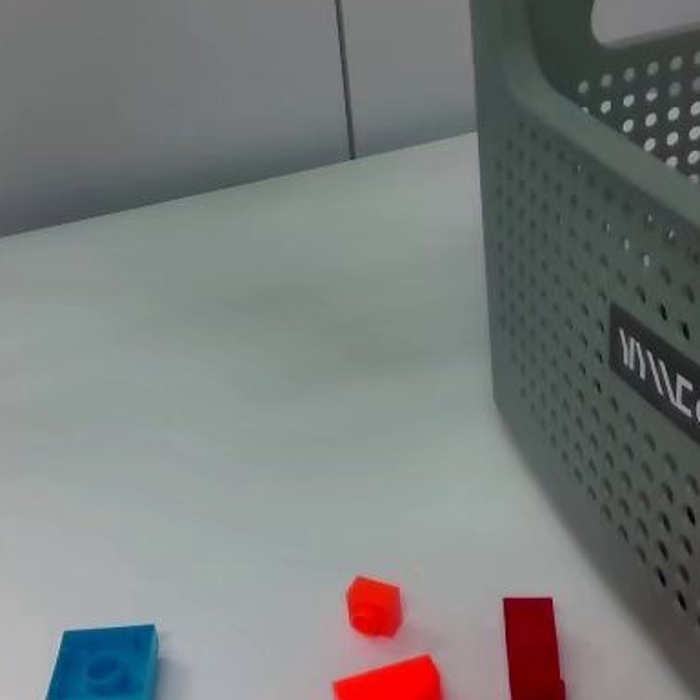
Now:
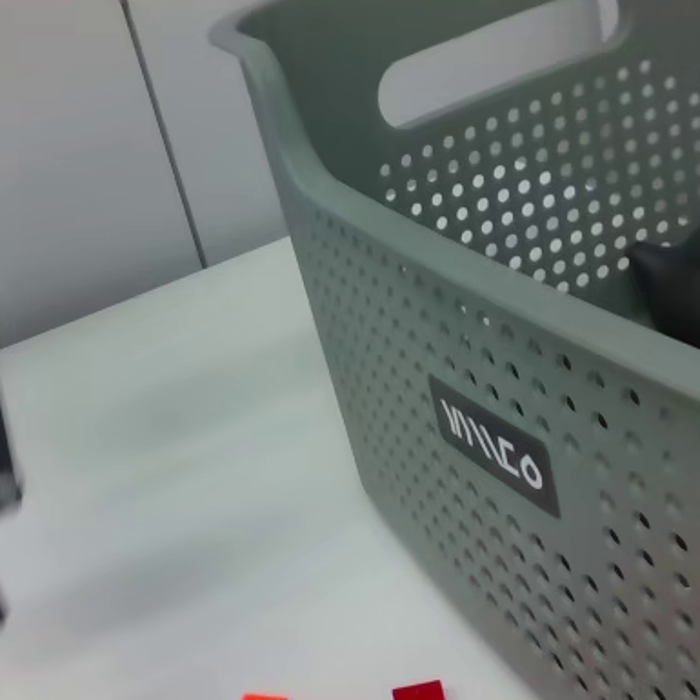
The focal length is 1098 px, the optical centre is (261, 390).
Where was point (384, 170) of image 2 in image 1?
[582, 86]
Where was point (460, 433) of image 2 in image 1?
[633, 365]
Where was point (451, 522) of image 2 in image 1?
[596, 451]
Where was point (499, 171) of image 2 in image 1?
[696, 108]
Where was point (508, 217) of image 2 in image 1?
[694, 156]
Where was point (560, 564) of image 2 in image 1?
out of view
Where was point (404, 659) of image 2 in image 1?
[514, 571]
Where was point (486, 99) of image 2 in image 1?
[695, 31]
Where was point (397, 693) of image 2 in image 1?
[507, 602]
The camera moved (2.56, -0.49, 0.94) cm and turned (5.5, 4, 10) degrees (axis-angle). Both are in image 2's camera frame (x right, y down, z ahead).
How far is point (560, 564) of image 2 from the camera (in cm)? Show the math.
In image 1: out of view, so can't triangulate
Depth ≈ 27.6 cm
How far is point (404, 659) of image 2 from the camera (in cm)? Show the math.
In image 1: (514, 571)
Lens distortion: small
Corrected for the turn = (514, 571) rotated by (-5.5, -4, -10) degrees = (475, 637)
Parallax in x = 475 - 404 = 71 px
Pixels from centre = 475 - 261 = 214 px
Depth = (focal length × move right - pixels from centre × move ahead) / parallax = (1098 × 2.56 - 214 × 0.94) / 71 = (2810.88 - 201.16) / 71 = 2609.72 / 71 = 36.8 cm
